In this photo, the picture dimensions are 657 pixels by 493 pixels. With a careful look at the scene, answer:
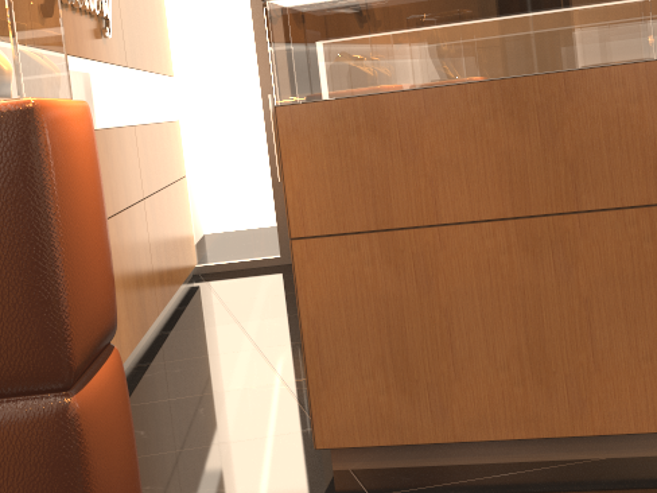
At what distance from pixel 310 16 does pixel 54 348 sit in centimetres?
277

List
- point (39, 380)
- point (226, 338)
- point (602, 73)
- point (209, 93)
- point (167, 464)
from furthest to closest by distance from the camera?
point (209, 93), point (226, 338), point (167, 464), point (602, 73), point (39, 380)

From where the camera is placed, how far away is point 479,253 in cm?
450

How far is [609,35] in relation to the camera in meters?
4.31

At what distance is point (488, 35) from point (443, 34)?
161 mm

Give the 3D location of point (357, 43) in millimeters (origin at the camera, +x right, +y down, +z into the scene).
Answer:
(108, -761, 4469)

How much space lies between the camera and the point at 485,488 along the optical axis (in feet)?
14.4

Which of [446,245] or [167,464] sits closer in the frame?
[446,245]

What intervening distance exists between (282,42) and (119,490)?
268 centimetres

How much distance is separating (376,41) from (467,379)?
1316 millimetres

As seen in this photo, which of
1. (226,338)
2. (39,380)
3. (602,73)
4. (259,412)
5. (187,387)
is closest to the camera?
(39,380)

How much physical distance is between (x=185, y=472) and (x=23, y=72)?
324cm

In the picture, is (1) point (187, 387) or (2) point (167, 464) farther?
(1) point (187, 387)

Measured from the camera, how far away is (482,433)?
4.59 m

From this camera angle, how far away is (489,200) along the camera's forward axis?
14.6ft

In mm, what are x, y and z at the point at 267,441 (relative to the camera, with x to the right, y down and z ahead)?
(-271, 852, 5280)

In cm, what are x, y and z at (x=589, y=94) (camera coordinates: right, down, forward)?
(94, -55, 435)

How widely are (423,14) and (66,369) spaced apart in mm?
2792

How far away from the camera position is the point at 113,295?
2312 mm

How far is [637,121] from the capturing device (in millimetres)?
4336

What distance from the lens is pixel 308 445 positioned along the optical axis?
16.9 ft

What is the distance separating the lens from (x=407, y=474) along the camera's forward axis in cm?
462
